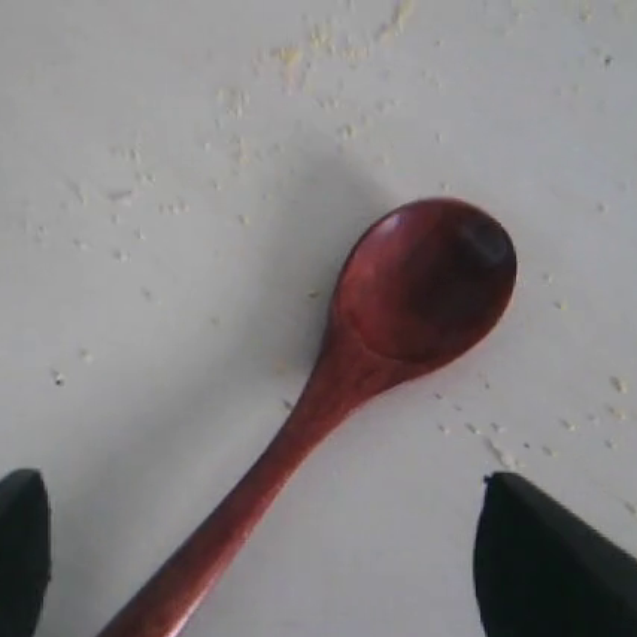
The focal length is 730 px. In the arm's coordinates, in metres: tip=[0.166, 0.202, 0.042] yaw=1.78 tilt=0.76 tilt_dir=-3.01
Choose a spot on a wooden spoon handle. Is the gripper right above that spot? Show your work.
Wooden spoon handle: at (221, 539)
Going straight down, the gripper lands at: (244, 554)
Gap right in the image ~ -0.005 m
Gap up in the image ~ 0.003 m
Image right, in the arm's axes = (cos(yaw), sin(yaw)) = (cos(1.78), sin(1.78)) = (-0.208, 0.978)
Image up, in the arm's axes = (-sin(yaw), cos(yaw)) = (-0.978, -0.208)
Move = gap right * image right + gap up * image up = -0.005 * (-0.208, 0.978) + 0.003 * (-0.978, -0.208) = (-0.002, -0.006) m
Target = tip + move = (0.166, 0.202) + (-0.002, -0.006) = (0.164, 0.196) m
Length of the move = sqrt((-0.002)**2 + (-0.006)**2) = 0.006 m
Lined up (within 0.02 m)? 0.006 < 0.02, so yes
